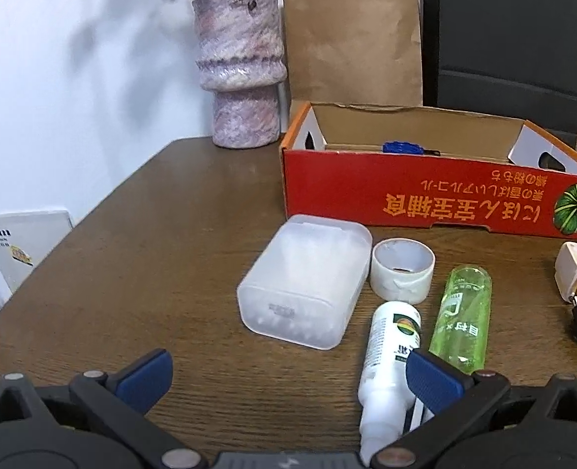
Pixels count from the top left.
Query: What distance is the table at pixel (145, 277) from the camera at in centimetres? Roughly is fine. Return JSON.
Result: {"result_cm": 28}
Query: What distance is pixel (235, 160) from the camera at in centimetres? Roughly is fine. Return JSON.
Result: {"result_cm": 50}
Query: What distance is pixel (405, 329) from the camera at in centimetres? Roughly is fine. Return JSON.
Result: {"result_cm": 18}
Query: What distance is pixel (418, 442) from the camera at in centimetres? Roughly is fine. Return JSON.
Result: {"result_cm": 6}
Query: What distance is pixel (172, 79) from the camera at in centimetres? Roughly is fine. Return JSON.
Result: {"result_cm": 61}
